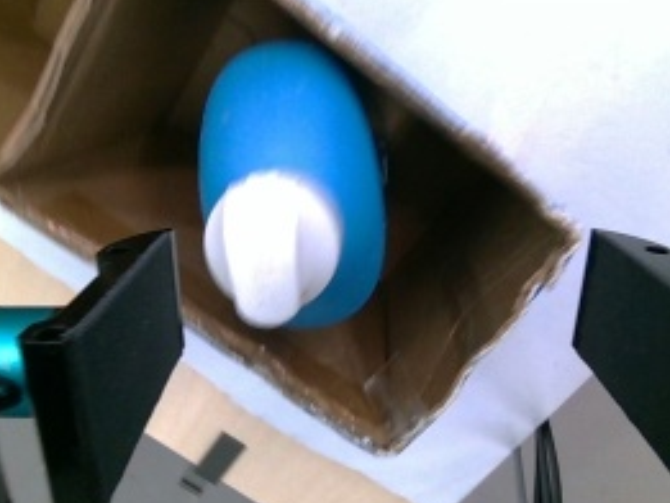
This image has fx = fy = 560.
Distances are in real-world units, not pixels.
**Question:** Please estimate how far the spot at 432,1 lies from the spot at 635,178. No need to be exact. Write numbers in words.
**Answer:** fifteen centimetres

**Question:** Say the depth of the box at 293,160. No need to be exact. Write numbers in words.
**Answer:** fourteen centimetres

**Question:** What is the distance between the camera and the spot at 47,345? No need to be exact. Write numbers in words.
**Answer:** seven centimetres

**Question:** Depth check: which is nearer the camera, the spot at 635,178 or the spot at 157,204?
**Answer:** the spot at 157,204

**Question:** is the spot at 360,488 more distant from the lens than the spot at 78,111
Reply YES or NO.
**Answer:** YES

